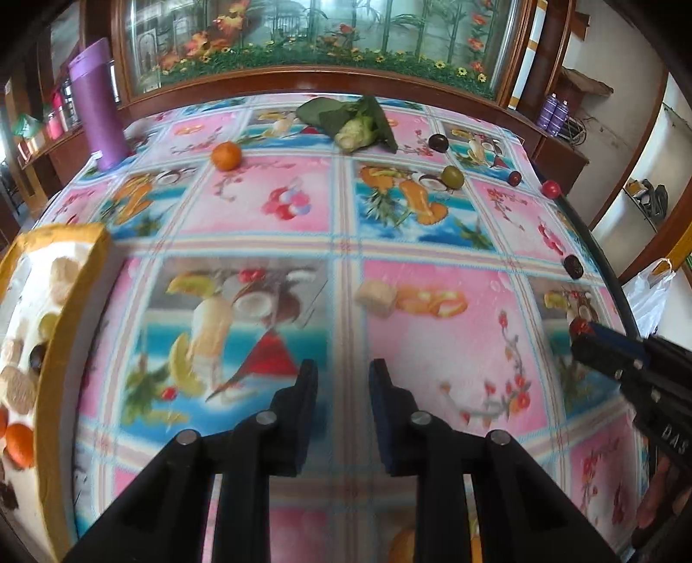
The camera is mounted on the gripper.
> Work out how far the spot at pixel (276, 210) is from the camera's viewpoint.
Depth: 19.8cm.
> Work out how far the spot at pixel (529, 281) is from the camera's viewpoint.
Depth: 18.7cm.
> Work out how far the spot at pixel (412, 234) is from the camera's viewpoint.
Depth: 19.8cm.
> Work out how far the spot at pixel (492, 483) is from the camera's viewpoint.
Depth: 4.8cm.
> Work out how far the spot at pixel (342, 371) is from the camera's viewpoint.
Depth: 13.5cm.
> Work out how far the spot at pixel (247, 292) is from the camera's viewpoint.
Depth: 15.5cm.
